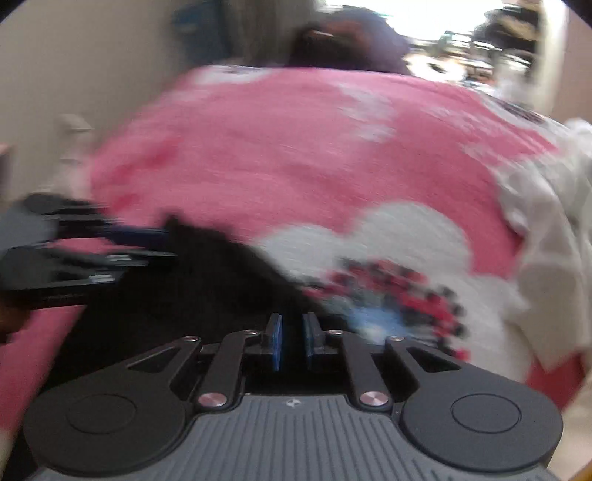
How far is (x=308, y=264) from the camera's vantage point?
21.9 cm

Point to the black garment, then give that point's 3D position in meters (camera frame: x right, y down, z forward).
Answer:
[185, 288], at (-0.091, 0.030, 0.208)

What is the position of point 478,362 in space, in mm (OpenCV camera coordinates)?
(126, 77, 149)

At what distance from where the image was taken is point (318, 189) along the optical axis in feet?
0.887

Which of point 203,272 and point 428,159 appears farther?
point 428,159

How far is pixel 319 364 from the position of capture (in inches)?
3.45

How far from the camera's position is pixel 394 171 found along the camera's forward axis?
0.893ft

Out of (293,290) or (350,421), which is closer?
(350,421)

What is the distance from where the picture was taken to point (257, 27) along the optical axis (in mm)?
1015

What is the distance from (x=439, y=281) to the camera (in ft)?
0.629

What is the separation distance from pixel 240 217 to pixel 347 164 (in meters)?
0.129

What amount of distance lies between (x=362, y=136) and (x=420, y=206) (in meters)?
0.133

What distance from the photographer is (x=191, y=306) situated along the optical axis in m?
0.191

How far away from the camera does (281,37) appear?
105.4 centimetres

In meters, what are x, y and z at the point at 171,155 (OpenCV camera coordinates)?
(-0.188, -0.145, 0.361)

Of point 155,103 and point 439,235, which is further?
point 155,103

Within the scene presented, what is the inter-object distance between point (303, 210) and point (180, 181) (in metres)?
0.173

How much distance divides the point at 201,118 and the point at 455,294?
0.454 meters
